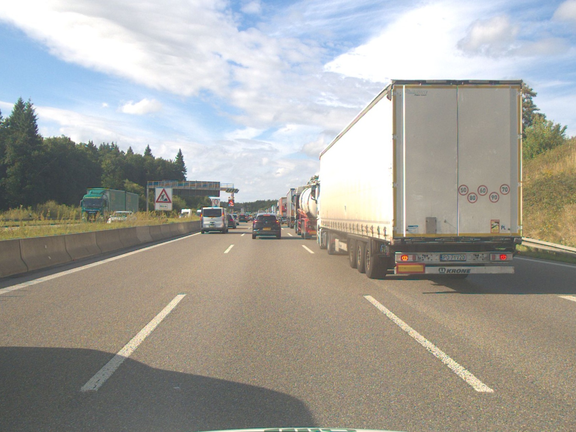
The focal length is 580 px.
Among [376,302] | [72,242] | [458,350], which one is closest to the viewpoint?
[458,350]

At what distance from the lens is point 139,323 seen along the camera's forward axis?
8.13m

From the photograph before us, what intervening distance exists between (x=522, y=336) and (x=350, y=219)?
9289 mm

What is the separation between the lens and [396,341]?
7.14 metres

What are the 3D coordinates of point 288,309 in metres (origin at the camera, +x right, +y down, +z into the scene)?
(0.00, 1.43, 9.37)

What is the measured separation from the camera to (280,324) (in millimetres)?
8052

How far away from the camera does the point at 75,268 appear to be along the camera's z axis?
16.4 m

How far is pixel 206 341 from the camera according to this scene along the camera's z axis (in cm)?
707

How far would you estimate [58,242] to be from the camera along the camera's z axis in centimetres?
1826

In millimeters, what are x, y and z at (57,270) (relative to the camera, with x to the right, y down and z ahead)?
(-6230, 1418, 15645)

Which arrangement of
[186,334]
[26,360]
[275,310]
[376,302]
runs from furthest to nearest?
[376,302] > [275,310] > [186,334] > [26,360]

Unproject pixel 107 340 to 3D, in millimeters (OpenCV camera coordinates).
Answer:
(-2196, 1442, 7034)

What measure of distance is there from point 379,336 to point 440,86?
577cm

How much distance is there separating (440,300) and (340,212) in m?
8.07

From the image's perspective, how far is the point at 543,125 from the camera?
1803 inches

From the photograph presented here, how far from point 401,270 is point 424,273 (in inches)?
18.9

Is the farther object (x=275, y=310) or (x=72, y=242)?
(x=72, y=242)

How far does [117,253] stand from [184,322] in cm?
1560

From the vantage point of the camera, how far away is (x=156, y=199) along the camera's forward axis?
1665 inches

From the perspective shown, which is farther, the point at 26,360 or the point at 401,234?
the point at 401,234

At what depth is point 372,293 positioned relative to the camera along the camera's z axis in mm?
11265

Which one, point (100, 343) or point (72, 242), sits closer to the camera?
point (100, 343)

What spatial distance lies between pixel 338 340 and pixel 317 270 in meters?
8.68
